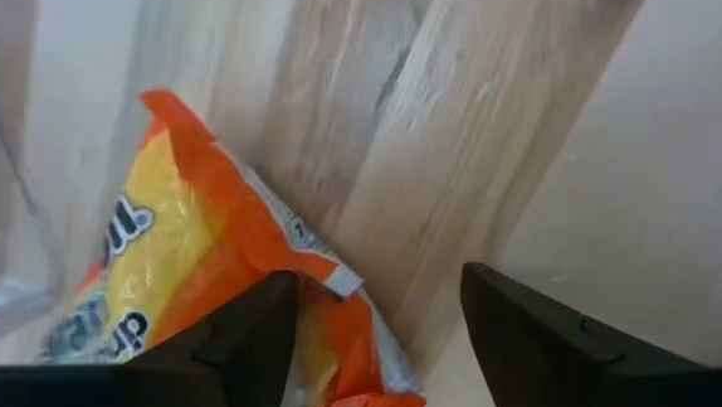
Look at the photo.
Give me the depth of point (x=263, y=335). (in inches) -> 2.9 in
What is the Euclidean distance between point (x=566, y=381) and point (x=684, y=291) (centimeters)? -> 5.8 cm
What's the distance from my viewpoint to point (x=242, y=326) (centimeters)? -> 6.8 cm
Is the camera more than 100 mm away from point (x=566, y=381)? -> no
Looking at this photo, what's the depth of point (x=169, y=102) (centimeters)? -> 11.1 cm
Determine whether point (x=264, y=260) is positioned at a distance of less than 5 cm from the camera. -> no
